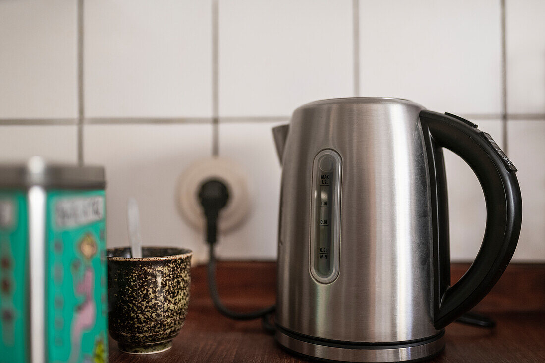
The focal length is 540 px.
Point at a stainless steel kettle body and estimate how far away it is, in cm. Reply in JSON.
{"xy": [381, 228], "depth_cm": 43.4}
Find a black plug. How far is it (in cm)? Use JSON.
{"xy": [212, 204], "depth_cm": 57.5}
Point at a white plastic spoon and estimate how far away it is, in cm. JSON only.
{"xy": [134, 227], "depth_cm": 50.0}
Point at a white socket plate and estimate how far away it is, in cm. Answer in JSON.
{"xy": [222, 174], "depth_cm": 60.1}
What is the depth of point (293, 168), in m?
0.47
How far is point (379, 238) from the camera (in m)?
0.43
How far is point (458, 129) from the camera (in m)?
0.44
